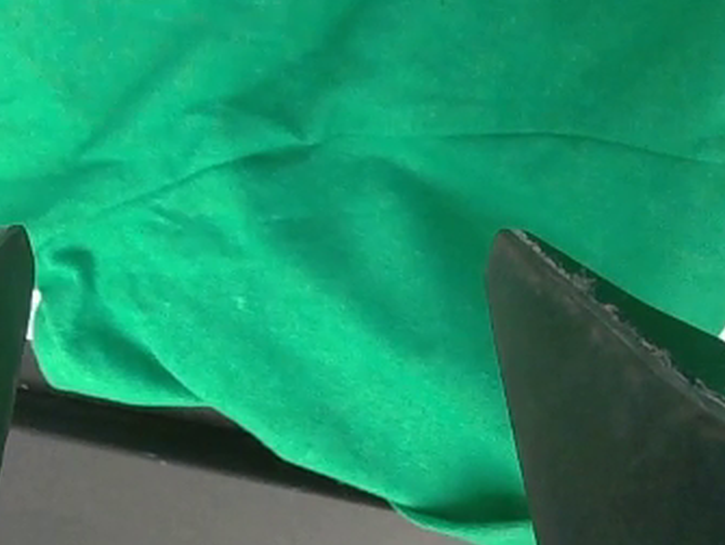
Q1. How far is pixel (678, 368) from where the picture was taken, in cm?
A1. That's 9.0 cm.

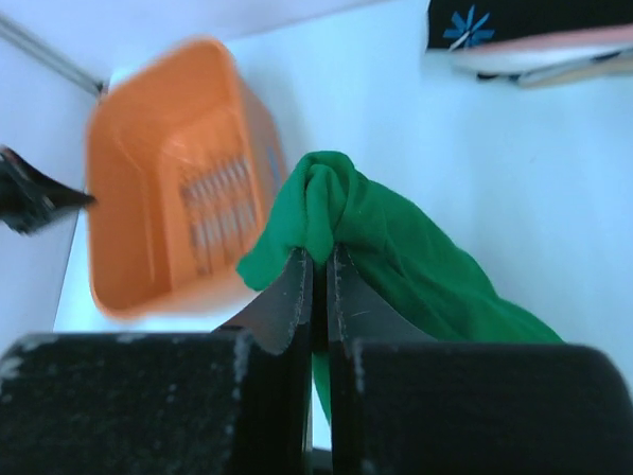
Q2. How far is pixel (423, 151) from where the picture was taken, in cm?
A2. That's 60.0 cm.

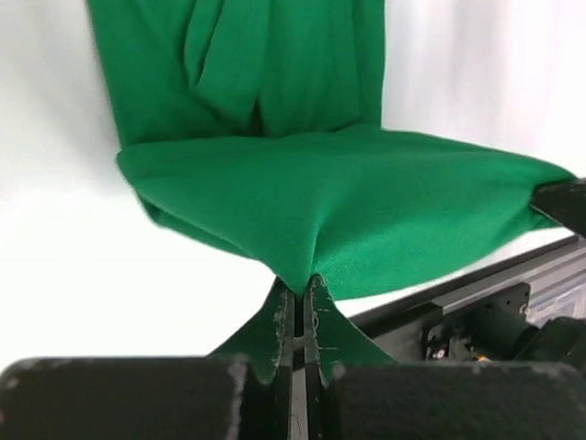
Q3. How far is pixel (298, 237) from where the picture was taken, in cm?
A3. That's 14.5 cm.

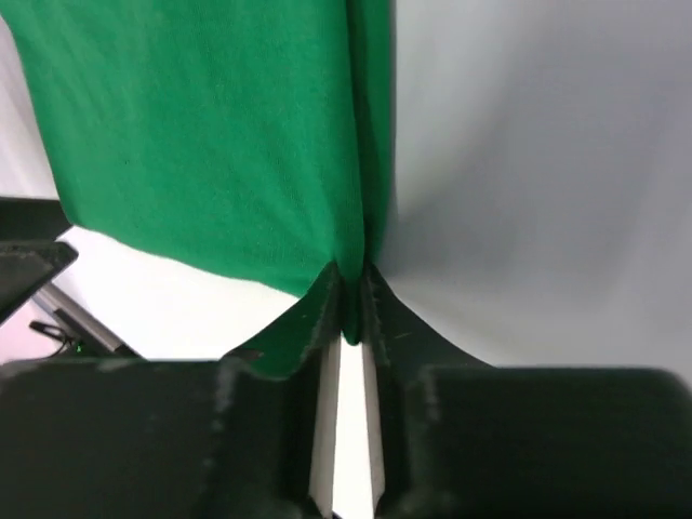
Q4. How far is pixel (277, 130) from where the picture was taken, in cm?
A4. That's 13.6 cm.

